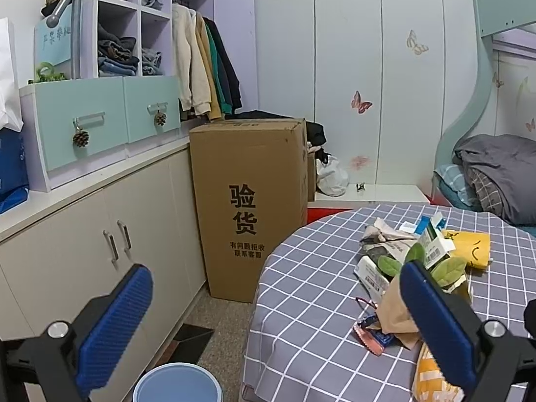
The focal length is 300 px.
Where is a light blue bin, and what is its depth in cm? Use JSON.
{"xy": [178, 399], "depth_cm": 73.5}
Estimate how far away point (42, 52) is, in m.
0.800
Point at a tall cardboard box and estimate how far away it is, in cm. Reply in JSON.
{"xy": [249, 167], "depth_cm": 117.7}
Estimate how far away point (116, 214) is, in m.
0.809
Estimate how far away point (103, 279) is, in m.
0.735
